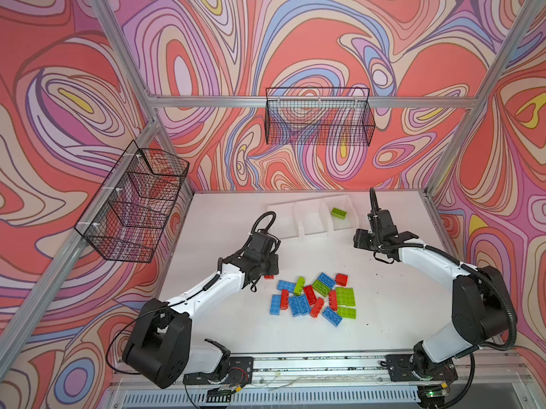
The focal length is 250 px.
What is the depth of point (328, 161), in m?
1.16
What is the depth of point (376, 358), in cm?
78.3
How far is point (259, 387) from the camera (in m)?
0.72
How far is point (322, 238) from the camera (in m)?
1.02
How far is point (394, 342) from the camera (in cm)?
81.6
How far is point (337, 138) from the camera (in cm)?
107.2
